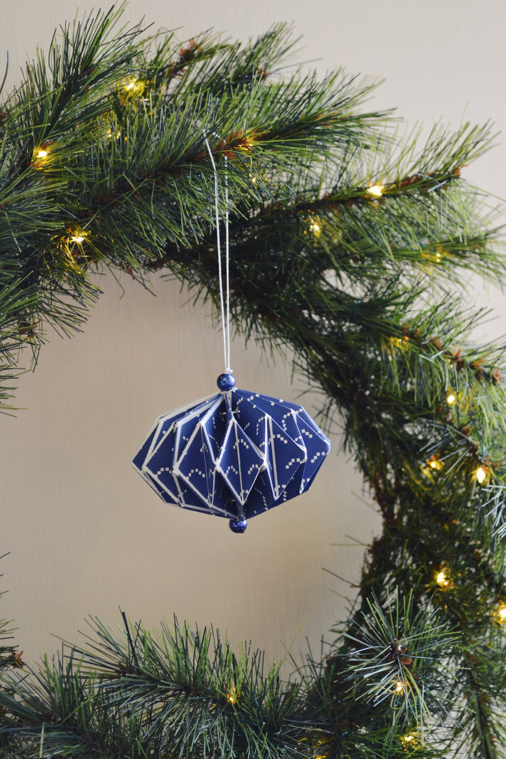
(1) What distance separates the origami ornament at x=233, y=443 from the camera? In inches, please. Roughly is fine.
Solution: 12 inches.
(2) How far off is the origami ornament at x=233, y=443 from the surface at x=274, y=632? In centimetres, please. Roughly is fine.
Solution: 18 centimetres.
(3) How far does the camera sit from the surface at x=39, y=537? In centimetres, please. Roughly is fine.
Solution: 44 centimetres.
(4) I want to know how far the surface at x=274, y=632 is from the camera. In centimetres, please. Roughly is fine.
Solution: 46 centimetres.
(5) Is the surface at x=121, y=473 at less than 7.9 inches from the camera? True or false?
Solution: False.
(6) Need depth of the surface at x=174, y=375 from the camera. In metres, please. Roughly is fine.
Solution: 0.46 metres.
